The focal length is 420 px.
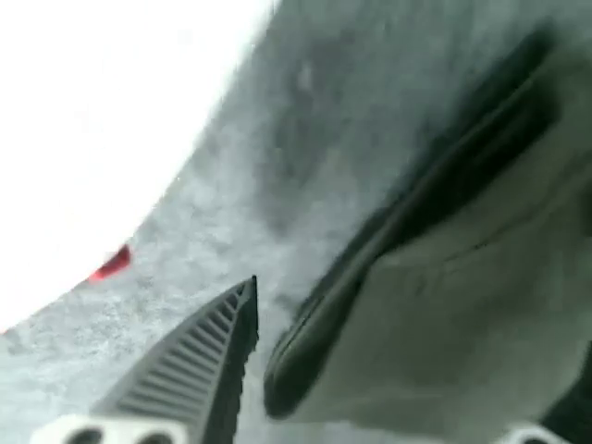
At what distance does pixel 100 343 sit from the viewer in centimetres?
16.4

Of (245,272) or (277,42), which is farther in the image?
(245,272)

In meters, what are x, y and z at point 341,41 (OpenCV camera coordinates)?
(0.012, -0.040, 0.095)

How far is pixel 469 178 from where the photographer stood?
11.8cm

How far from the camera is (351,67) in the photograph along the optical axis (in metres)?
0.099

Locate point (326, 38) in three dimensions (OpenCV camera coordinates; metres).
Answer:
(0.009, -0.041, 0.095)

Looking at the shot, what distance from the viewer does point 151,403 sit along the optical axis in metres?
0.082

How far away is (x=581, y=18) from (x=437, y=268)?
7.9cm

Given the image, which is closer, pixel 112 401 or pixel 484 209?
pixel 112 401

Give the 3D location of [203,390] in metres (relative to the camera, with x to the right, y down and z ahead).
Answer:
(-0.017, 0.035, 0.086)

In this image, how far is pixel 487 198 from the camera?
12.1 centimetres

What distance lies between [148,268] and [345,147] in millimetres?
77

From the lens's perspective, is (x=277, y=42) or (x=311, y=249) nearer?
(x=277, y=42)

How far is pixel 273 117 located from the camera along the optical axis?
0.107m

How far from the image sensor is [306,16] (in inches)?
3.64

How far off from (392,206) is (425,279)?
35 millimetres

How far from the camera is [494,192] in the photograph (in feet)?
0.391

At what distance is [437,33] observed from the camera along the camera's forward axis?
94mm

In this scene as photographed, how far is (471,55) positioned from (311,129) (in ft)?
0.132

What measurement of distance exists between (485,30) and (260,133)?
0.186ft

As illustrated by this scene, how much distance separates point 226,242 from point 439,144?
0.225 feet
